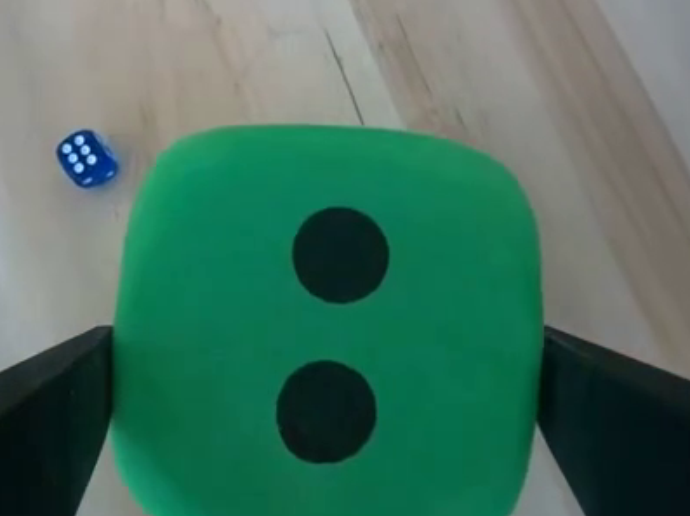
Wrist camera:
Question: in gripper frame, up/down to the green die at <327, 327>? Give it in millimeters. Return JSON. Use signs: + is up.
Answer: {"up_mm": 9}

